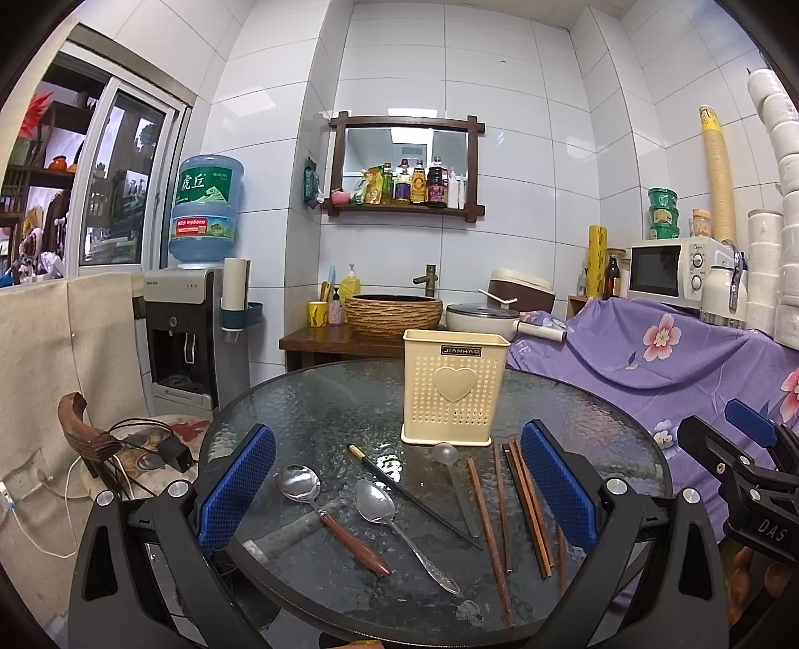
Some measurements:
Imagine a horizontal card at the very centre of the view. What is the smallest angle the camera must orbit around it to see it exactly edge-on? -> 9 deg.
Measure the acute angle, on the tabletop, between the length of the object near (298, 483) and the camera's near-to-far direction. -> 47 deg.
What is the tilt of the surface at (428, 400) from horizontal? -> 86 deg.
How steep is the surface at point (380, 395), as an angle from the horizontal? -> 0 deg.
